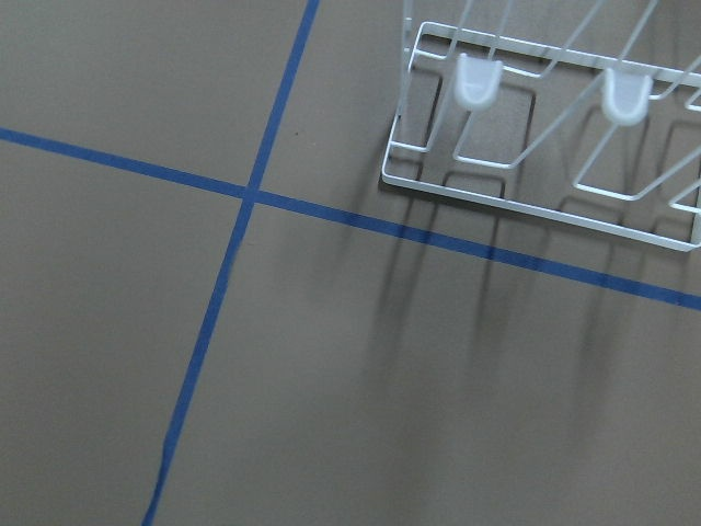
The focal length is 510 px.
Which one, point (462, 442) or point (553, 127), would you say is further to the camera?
point (553, 127)

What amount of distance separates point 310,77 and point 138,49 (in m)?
0.15

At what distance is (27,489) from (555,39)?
20.49 inches

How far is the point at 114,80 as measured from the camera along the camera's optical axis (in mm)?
422

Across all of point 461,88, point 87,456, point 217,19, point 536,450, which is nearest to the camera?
point 461,88

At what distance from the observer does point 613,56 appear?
391mm

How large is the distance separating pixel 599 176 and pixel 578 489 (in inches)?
8.64

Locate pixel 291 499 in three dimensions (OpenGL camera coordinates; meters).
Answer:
(-0.041, -0.163, -0.348)

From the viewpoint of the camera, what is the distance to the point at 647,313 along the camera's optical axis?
353mm

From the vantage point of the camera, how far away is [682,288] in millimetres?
354

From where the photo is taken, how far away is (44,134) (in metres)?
0.42

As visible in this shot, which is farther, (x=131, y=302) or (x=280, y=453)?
(x=131, y=302)

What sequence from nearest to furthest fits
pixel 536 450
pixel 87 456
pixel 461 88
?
pixel 461 88 → pixel 536 450 → pixel 87 456

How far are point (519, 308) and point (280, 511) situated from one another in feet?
0.71

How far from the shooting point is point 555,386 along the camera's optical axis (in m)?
0.35

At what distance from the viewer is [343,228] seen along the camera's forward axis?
382mm

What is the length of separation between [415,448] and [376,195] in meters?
0.18

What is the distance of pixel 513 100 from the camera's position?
390 mm

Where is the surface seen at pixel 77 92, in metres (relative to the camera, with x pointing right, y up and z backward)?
(-0.229, 0.141, -0.422)

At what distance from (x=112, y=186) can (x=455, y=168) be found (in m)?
0.27

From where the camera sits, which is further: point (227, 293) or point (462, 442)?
point (227, 293)

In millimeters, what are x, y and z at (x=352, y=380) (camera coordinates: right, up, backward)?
(0, -85, -360)

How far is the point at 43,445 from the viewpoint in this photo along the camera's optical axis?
1.208 ft
